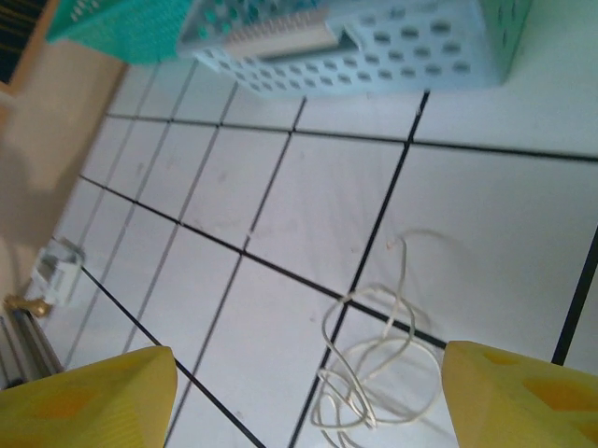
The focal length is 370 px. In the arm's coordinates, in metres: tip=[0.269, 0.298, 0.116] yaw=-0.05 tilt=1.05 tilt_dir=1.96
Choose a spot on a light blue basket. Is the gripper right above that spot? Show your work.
Light blue basket: pixel (397, 44)
Spot straight below the gripper: (443, 379)
Error right in the picture ≈ 0.024 m, ignoring height (the point only appears left of the landing spot because of the viewpoint)
Error up in the picture ≈ 0.148 m
Picture right, in the arm's axes = (cos(yaw), sin(yaw)) = (cos(-0.05), sin(-0.05)) = (0.999, -0.050)
Picture up, in the arm's axes = (-sin(yaw), cos(yaw)) = (0.050, 0.999)
Move = error right × picture right + error up × picture up = 0.024 × (0.999, -0.050) + 0.148 × (0.050, 0.999) = (0.031, 0.147) m
Target = tip + move = (0.269, 0.298) + (0.031, 0.147) = (0.300, 0.445) m
Length of the move = √(0.031² + 0.147²) = 0.150 m
Lined up (within 0.02 m)? 0.150 ≥ 0.02, so no
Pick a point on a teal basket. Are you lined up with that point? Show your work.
Teal basket: pixel (135, 32)
Spot straight below the gripper: (443, 379)
Error right in the picture ≈ -0.232 m
Error up in the picture ≈ 0.345 m
Picture right, in the arm's axes = (cos(yaw), sin(yaw)) = (cos(-0.05), sin(-0.05)) = (0.999, -0.050)
Picture up, in the arm's axes = (-sin(yaw), cos(yaw)) = (0.050, 0.999)
Move = error right × picture right + error up × picture up = -0.232 × (0.999, -0.050) + 0.345 × (0.050, 0.999) = (-0.215, 0.356) m
Target = tip + move = (0.269, 0.298) + (-0.215, 0.356) = (0.054, 0.654) m
Length of the move = √((-0.215)² + 0.356²) = 0.416 m
Lined up (within 0.02 m)? 0.416 ≥ 0.02, so no
